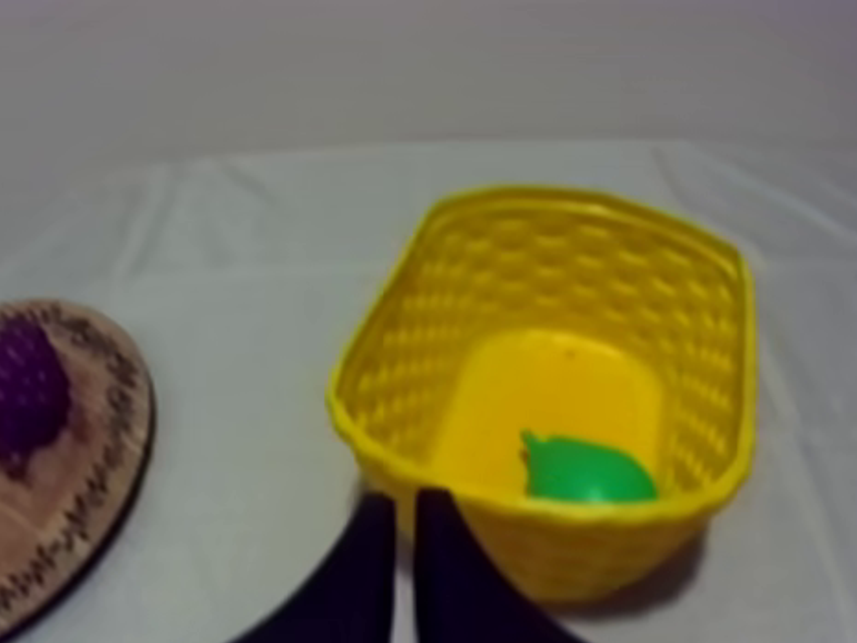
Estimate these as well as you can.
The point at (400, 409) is 0.043 m above the tabletop.
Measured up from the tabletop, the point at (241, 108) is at 0.048 m.
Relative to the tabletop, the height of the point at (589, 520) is 0.105 m.
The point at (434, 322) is 0.048 m above the tabletop.
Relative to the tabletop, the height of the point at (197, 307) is 0.000 m.
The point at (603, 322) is 0.018 m above the tabletop.
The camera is 0.319 m above the tabletop.
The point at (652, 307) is 0.040 m above the tabletop.
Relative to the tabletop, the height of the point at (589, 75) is 0.065 m.
